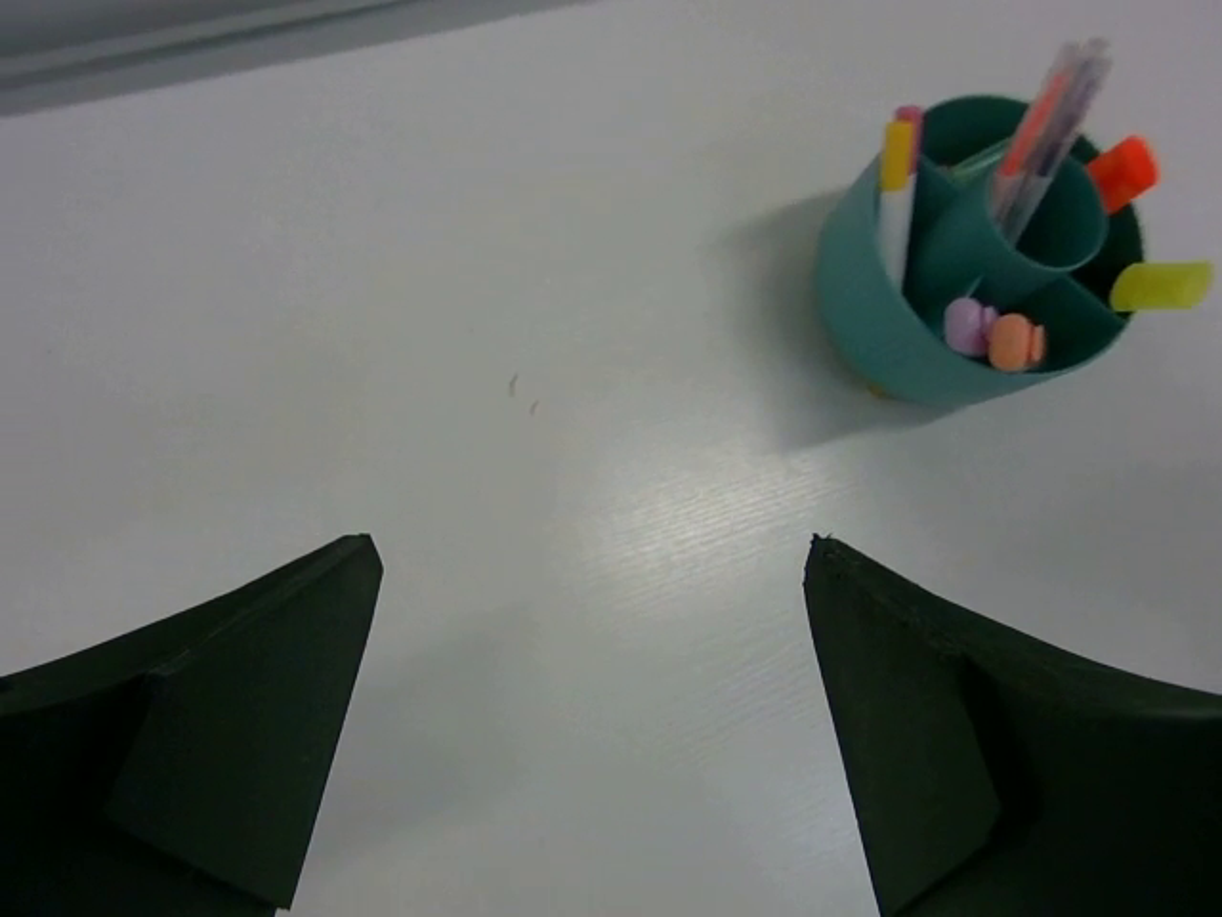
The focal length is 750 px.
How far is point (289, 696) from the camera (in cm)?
11.1
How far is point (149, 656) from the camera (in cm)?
8.5
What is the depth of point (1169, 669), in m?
0.442
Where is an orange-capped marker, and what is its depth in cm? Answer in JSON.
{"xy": [1127, 170], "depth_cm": 33.9}
